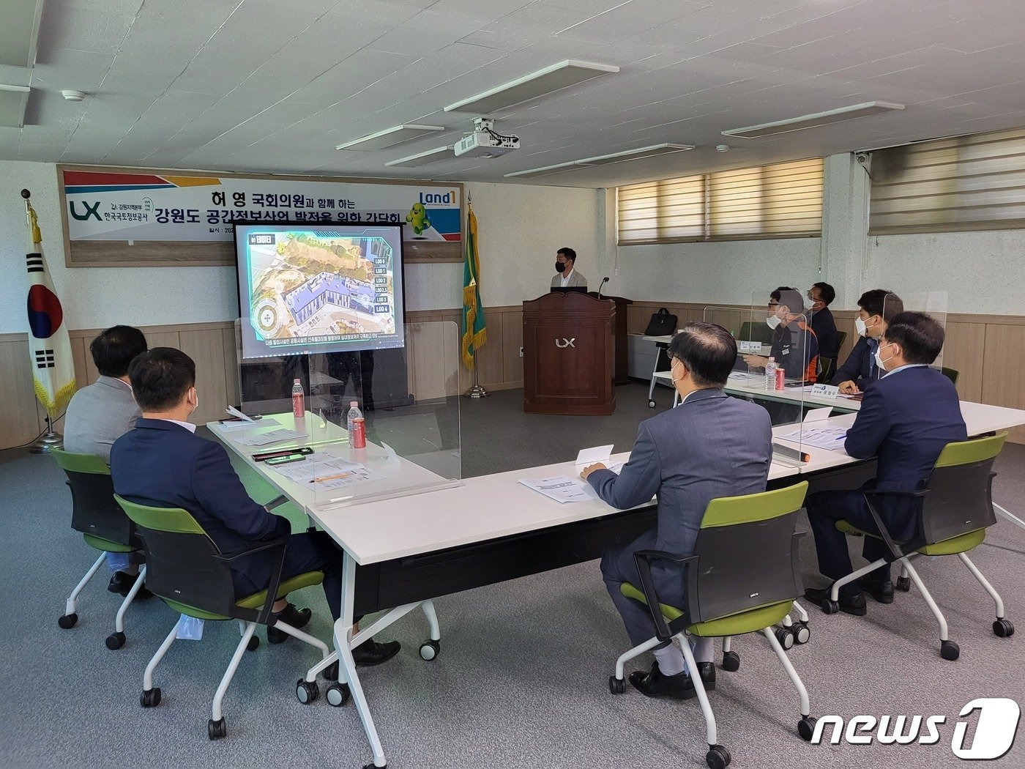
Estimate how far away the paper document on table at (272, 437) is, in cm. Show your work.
Endpoints: (242, 437), (304, 437)
Actual size ≈ 30.7 cm
Size in the image = 304 - 242 = 62 px
Focal length ≈ 750 px
Distance from the camera = focal length * actual size / size in the image = 750 * 30.7 / 62 = 371.4 cm
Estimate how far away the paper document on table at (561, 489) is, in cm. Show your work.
Endpoints: (518, 481), (595, 497)
Actual size ≈ 30.1 cm
Size in the image = sqrt((595 - 518)^2 + (497 - 481)^2) = 79 px
Distance from the camera = focal length * actual size / size in the image = 750 * 30.1 / 79 = 285.8 cm
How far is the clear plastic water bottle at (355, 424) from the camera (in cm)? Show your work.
Endpoints: (354, 400), (357, 449)
Actual size ≈ 21.8 cm
Size in the image = sqrt((357 - 354)^2 + (449 - 400)^2) = 49 px
Distance from the camera = focal length * actual size / size in the image = 750 * 21.8 / 49 = 333.7 cm
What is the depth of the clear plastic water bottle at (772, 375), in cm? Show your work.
Endpoints: (773, 356), (769, 389)
Actual size ≈ 17.3 cm
Size in the image = sqrt((773 - 769)^2 + (389 - 356)^2) = 33 px
Distance from the camera = focal length * actual size / size in the image = 750 * 17.3 / 33 = 393.2 cm
